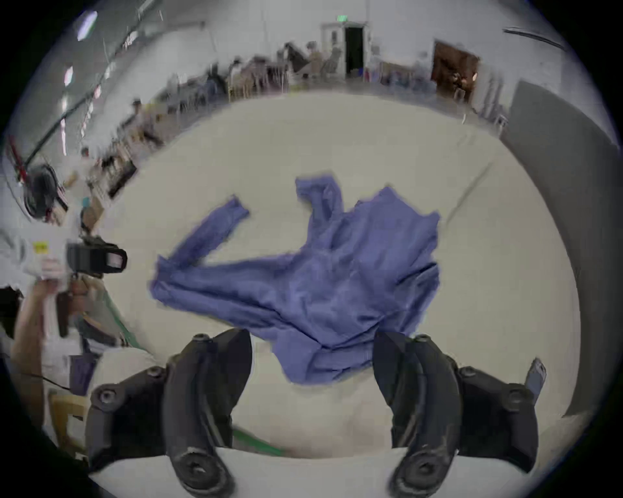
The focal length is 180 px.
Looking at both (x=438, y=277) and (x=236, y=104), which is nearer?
(x=438, y=277)

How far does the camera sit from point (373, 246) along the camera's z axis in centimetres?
28.6

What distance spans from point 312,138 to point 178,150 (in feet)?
2.47

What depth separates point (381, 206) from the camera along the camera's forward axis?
1.097ft

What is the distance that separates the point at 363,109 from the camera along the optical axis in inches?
26.87

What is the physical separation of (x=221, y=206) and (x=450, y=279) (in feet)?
1.61

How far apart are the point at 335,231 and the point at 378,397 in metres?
0.26

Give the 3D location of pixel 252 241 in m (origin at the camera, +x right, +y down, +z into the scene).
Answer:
(-0.109, -0.015, 0.328)

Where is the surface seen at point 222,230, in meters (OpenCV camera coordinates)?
(-0.180, -0.038, 0.343)

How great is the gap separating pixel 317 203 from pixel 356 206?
0.08 meters

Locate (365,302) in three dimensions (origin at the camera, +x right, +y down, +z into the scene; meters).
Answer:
(0.076, 0.075, 0.245)

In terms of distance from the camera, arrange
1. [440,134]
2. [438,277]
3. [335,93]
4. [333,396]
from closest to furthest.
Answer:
[333,396] < [438,277] < [440,134] < [335,93]

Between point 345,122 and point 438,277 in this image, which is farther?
point 345,122

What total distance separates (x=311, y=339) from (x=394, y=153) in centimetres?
50.2

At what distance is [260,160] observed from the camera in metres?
0.48

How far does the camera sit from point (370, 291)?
252 millimetres

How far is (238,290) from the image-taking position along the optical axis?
0.894 ft

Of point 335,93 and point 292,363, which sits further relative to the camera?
point 335,93

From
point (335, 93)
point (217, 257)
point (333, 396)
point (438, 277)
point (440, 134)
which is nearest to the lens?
point (333, 396)

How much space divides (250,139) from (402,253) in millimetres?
642

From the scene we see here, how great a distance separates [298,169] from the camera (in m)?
0.43

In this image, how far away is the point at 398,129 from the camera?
1.762 ft

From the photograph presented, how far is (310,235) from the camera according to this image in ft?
1.04
